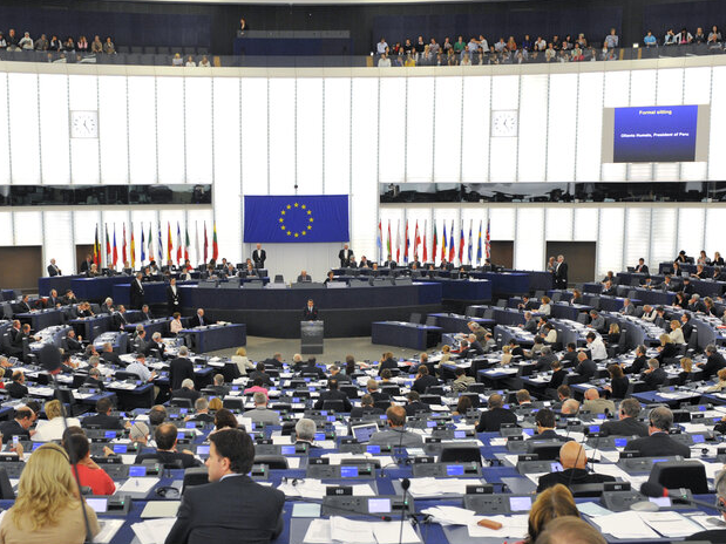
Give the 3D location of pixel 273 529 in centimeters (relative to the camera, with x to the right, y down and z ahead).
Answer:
(-56, 160, 510)

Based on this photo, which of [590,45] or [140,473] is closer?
[140,473]

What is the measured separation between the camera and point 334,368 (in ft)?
52.2

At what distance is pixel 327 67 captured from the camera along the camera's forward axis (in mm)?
34994

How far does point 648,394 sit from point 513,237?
22.7 meters

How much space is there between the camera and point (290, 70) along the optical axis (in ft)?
114

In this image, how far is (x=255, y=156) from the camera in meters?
35.1

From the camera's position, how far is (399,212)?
35.9 metres

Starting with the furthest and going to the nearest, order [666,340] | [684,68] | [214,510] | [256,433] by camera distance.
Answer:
[684,68]
[666,340]
[256,433]
[214,510]

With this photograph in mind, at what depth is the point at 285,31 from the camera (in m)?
37.5

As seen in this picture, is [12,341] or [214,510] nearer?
[214,510]

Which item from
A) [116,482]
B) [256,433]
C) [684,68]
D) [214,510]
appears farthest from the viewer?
[684,68]

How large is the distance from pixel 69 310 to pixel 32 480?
19.7 metres

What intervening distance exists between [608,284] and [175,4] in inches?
910

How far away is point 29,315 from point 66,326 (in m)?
1.63

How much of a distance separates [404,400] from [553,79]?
80.4 ft

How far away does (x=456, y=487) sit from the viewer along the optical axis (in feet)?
22.8

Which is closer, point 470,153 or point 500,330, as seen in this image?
point 500,330

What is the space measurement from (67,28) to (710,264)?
92.4 feet

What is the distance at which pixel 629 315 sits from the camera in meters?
23.0

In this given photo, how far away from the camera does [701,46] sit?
33.3m

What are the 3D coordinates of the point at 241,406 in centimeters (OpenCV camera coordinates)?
(-182, 200, 1218)

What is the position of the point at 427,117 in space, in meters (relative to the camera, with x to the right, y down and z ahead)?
(2.73, -6.57, 35.47)
